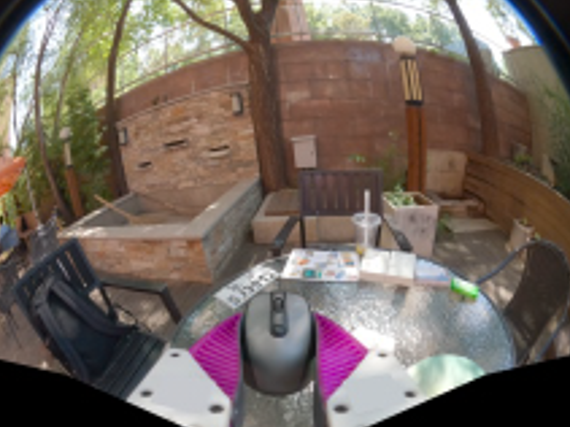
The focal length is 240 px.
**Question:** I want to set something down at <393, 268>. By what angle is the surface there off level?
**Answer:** 2°

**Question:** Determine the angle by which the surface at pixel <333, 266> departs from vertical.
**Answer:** 89°

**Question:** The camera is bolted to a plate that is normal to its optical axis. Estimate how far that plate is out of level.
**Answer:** 69°

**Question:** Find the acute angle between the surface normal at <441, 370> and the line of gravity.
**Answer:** 2°

